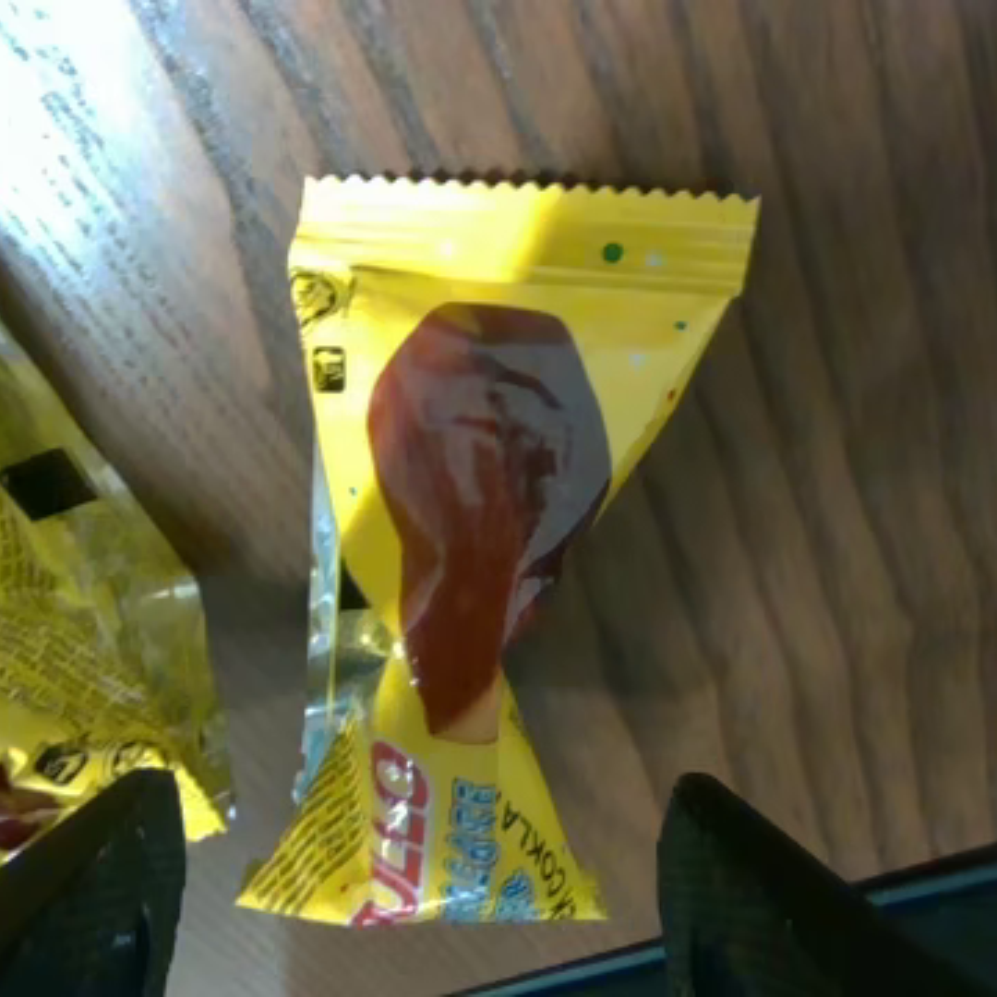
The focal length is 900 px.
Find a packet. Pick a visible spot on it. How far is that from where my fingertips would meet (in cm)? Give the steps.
Where the fingertips would meet: pixel (404, 819), depth ~ 9.5 cm
Packet: pixel (508, 306), depth ~ 10.0 cm
Forward = object depth - fingertip depth = 10.0 - 9.5 = 0.5 cm
Right of the fingertips ~ 1.1 cm
Down from the fingertips ~ -5.5 cm
Straight-line distance = sqrt(forward**2 + right**2 + down**2) = sqrt(0.5**2 + 1.1**2 + (-5.5)**2) = 5.6 cm
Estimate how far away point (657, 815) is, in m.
0.181
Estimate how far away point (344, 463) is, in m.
0.107
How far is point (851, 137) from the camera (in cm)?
10.8
